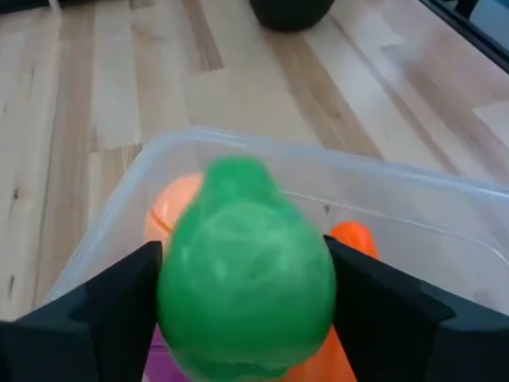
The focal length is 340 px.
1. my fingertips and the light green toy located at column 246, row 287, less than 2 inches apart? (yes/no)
Yes.
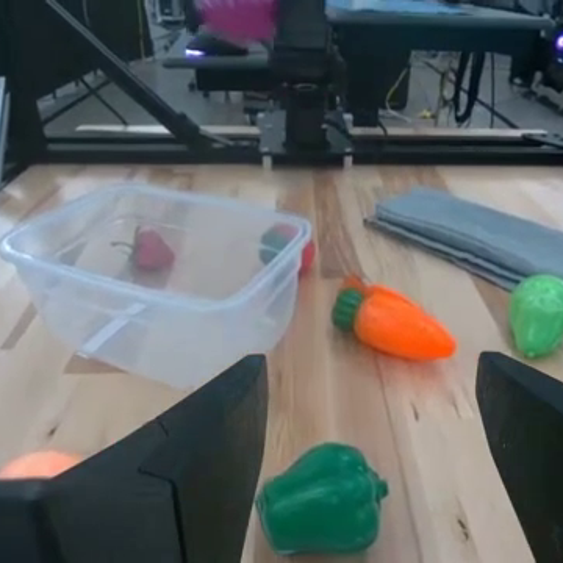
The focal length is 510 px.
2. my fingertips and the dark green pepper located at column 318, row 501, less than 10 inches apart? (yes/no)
Yes.
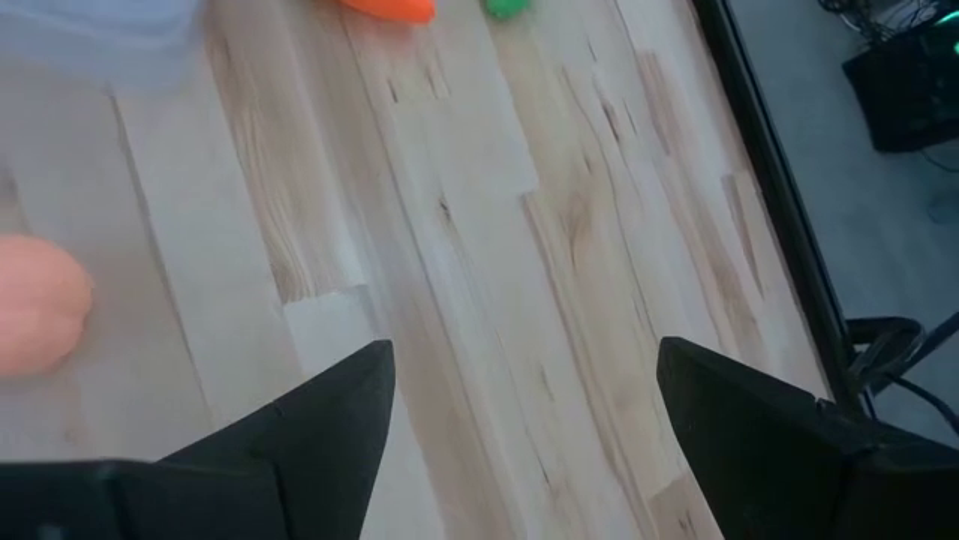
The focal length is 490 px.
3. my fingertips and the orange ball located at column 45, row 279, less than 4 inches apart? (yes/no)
No.
